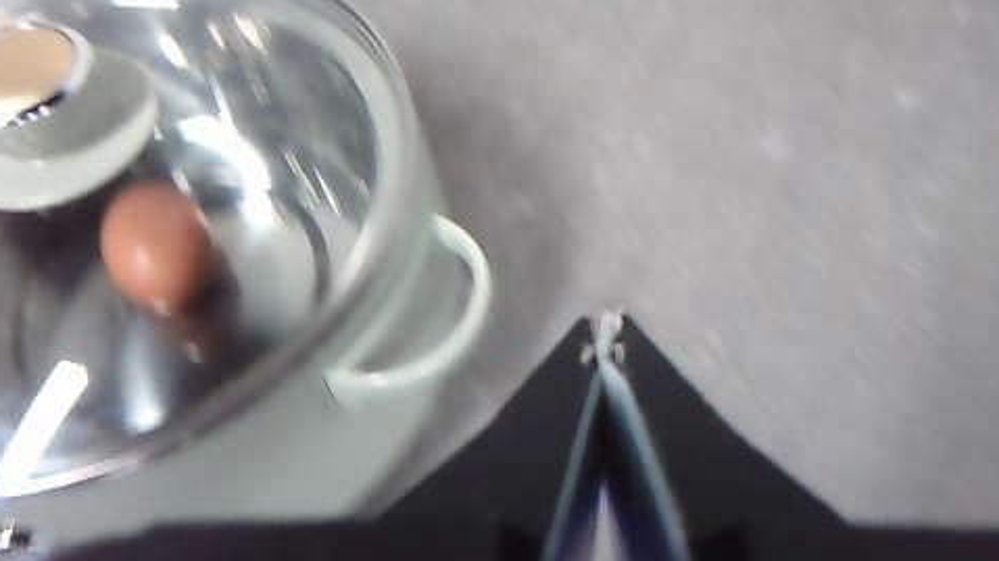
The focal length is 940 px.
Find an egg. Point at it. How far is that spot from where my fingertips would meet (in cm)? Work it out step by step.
Where the fingertips would meet: at (603, 341), depth ≈ 13.4 cm
Egg: at (159, 255), depth ≈ 38.3 cm
Ahead = object depth - fingertip depth = 38.3 - 13.4 = 24.9 cm
Right of the fingertips ≈ -18.0 cm
Down from the fingertips ≈ 1.3 cm
Distance = √(ahead² + right² + down²) = √(24.9² + (-18.0)² + 1.3²) = 30.8 cm
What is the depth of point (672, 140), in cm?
52.5
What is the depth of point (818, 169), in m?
0.513
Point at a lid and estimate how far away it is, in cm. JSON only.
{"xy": [251, 99], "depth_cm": 43.1}
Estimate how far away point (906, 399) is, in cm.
43.4
